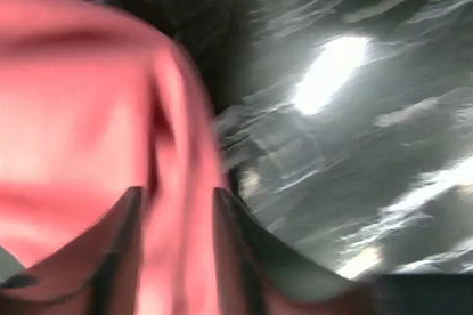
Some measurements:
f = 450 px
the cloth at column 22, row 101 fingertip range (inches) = 3
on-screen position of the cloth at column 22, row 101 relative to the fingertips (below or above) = above
